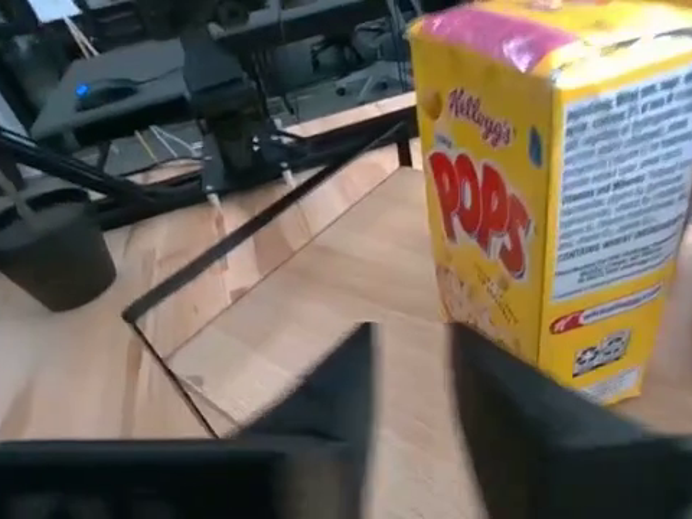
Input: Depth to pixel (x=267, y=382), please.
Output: about 20.0 centimetres
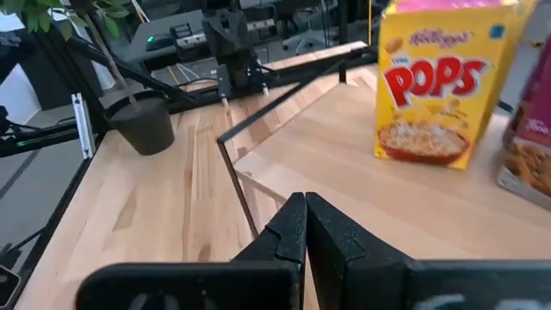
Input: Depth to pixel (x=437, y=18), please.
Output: about 16.8 centimetres
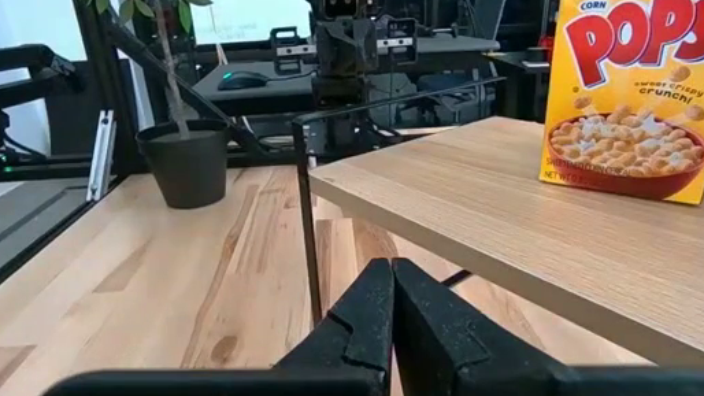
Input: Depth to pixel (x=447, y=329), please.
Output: about 6.9 centimetres
